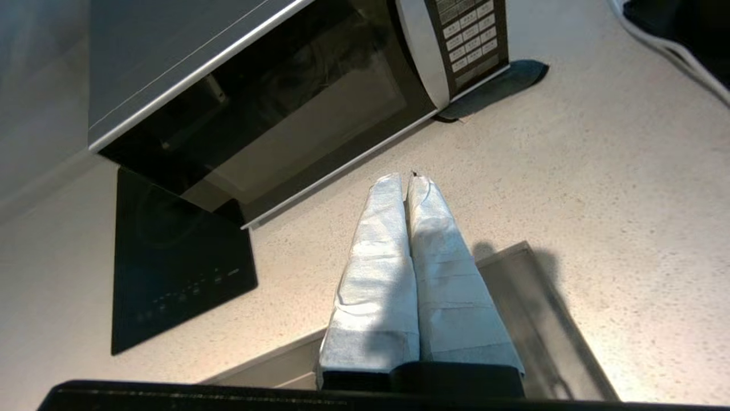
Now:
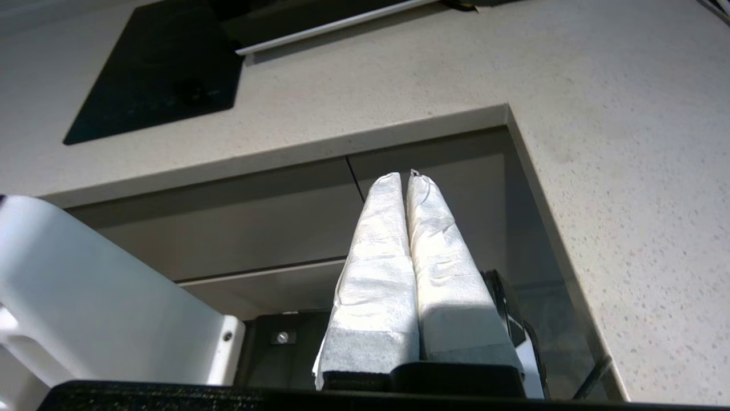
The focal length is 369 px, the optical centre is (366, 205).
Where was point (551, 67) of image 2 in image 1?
[557, 186]
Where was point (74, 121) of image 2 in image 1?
[112, 327]
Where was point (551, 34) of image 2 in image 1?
[545, 141]
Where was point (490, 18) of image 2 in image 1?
[477, 128]
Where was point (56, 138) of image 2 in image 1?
[103, 350]
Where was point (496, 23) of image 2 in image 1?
[485, 135]
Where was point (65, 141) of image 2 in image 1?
[112, 352]
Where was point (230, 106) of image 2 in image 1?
[255, 284]
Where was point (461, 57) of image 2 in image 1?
[463, 187]
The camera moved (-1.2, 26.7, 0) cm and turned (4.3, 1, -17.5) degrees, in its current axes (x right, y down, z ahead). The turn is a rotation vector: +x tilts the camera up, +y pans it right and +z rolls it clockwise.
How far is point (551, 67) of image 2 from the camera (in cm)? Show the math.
Same point in image 1: (557, 186)
Lens distortion: small
With the camera's turn undone = (557, 186) rotated by (-4.3, -1, 17.5) degrees = (543, 270)
Shift in y = 270 - 67 = 203 px
Pixels from centre = 270 - 205 = 65 px
Depth = (focal length * move down - pixels from centre * move ahead) / shift = (369 * 26.7 - 65 * 0) / 203 = (9852.3 - 0) / 203 = 9852.3 / 203 = 48.5 cm
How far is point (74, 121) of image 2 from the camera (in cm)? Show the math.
Same point in image 1: (112, 327)
Lens distortion: small
With the camera's turn undone = (112, 327) rotated by (-4.3, -1, 17.5) degrees = (67, 273)
Shift in y = 273 - 121 = 152 px
Pixels from centre = 273 - 205 = 68 px
Depth = (focal length * move down - pixels from centre * move ahead) / shift = (369 * 26.7 - 68 * 0) / 152 = (9852.3 - 0) / 152 = 9852.3 / 152 = 64.8 cm
